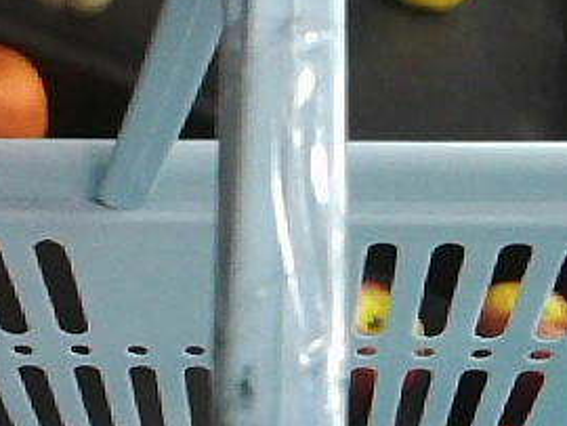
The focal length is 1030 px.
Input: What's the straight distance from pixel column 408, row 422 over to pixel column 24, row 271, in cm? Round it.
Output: It comes to 15 centimetres.
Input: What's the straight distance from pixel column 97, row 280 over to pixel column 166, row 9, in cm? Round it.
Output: It comes to 9 centimetres.
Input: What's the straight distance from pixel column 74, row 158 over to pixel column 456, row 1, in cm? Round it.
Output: It comes to 86 centimetres.
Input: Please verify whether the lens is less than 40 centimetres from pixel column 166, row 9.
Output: yes
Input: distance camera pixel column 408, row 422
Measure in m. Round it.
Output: About 0.35 metres from the camera.
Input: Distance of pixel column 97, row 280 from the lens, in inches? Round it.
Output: Roughly 11 inches.
